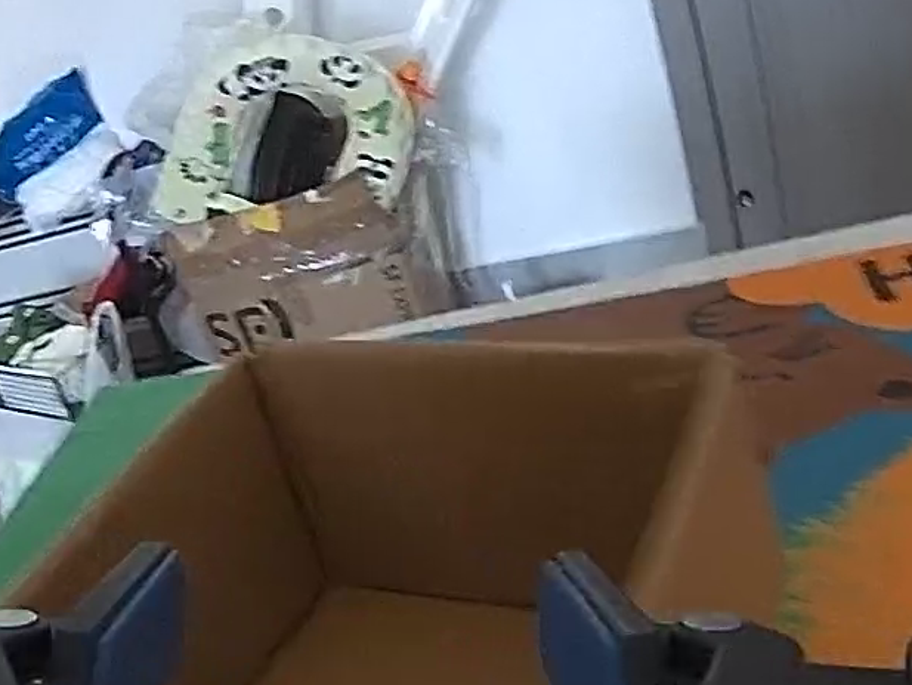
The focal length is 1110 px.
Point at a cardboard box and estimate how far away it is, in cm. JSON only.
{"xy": [327, 262], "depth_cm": 177.0}
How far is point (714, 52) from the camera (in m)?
1.810
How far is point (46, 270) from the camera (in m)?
2.093
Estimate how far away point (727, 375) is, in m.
0.259
